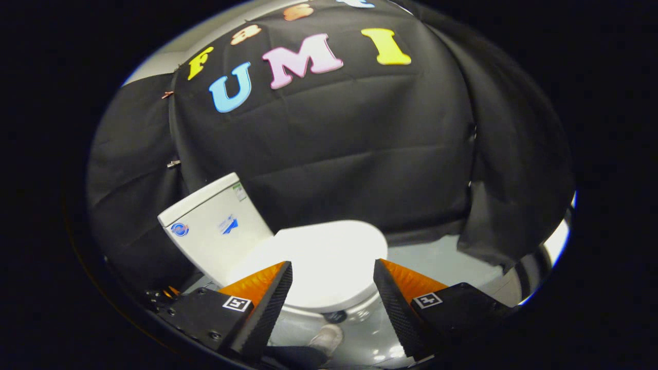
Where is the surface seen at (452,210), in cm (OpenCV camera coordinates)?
(59.7, 11.0, 68.8)

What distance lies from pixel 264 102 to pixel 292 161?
0.380 m

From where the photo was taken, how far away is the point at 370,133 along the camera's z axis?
2.084 feet

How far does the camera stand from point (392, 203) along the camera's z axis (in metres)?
0.741

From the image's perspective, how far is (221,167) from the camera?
86.7 cm

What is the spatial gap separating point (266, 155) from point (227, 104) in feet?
1.513

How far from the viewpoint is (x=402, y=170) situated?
2.193 ft

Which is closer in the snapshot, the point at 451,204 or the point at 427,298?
the point at 427,298

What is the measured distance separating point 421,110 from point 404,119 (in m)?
0.094

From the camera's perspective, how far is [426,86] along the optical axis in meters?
0.487

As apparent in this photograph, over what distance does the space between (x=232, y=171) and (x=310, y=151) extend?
1.686 ft

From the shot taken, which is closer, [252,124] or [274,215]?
[252,124]

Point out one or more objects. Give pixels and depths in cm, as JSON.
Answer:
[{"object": "pale glossy floor", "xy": [437, 257], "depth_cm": 55.4}]

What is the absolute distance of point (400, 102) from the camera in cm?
55.1

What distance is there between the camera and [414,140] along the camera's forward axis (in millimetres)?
605

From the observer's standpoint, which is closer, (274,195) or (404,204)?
(404,204)

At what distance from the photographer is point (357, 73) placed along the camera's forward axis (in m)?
0.535

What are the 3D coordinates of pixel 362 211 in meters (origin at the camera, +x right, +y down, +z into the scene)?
(0.143, 0.111, 0.792)
